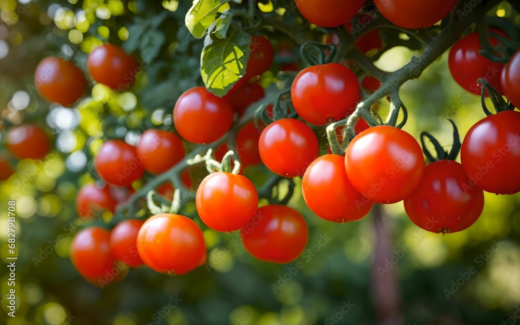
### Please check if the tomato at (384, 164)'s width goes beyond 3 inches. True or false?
false

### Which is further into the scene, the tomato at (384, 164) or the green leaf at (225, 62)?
green leaf

